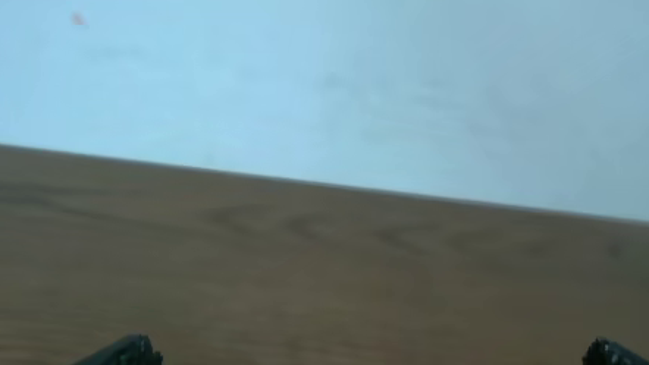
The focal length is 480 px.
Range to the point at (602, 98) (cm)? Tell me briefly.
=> Depth: 61.0 centimetres.
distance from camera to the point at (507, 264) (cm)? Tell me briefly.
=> Around 56.5 centimetres.
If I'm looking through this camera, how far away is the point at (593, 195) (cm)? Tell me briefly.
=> Roughly 69.2 centimetres from the viewpoint.
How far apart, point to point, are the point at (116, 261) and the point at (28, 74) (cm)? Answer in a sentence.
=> My estimate is 26.0 centimetres.
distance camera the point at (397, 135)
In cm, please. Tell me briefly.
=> 62.8 centimetres.
